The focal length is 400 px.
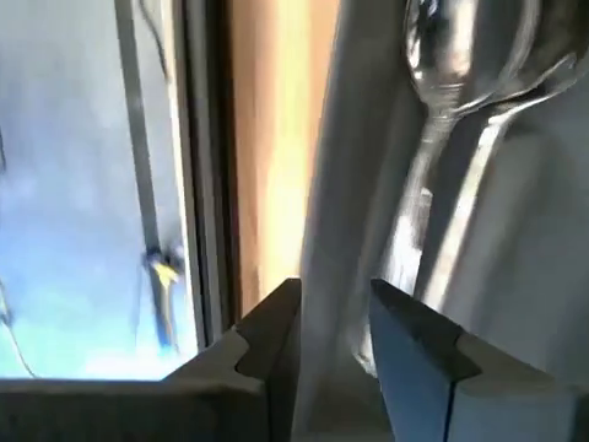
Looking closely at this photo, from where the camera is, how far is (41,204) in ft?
5.289

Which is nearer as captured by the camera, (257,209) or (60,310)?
(257,209)

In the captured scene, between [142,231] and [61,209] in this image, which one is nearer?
[142,231]

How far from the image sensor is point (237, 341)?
68mm

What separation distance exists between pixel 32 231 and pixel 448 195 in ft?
6.365

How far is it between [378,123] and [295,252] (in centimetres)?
7.2

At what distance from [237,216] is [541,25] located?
0.145 metres

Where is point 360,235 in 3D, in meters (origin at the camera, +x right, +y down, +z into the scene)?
(0.029, 0.006, 0.172)

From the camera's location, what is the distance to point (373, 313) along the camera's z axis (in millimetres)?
102

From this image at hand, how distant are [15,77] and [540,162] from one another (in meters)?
1.784

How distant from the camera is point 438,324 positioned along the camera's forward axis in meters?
0.075

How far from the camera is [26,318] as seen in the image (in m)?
1.978

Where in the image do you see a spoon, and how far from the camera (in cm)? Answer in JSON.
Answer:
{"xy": [487, 62], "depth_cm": 13.1}

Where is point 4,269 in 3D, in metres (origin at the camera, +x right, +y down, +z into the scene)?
(-1.396, 0.234, 1.931)

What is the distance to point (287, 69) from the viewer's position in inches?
6.48

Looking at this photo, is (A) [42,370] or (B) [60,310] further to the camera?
(A) [42,370]

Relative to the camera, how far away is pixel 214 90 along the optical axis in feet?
0.578

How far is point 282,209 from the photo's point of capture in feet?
0.616
